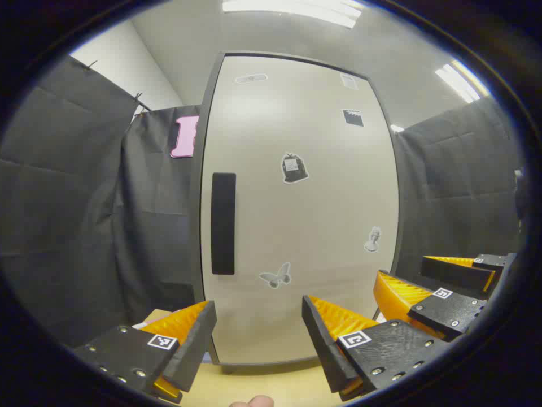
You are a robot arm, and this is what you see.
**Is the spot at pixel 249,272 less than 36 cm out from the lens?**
Yes.

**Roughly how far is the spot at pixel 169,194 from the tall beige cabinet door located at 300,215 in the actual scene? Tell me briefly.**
About 82 cm, straight-line.

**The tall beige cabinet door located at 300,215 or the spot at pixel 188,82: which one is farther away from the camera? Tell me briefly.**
The spot at pixel 188,82.

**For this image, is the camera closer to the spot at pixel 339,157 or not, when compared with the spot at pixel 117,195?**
Yes.

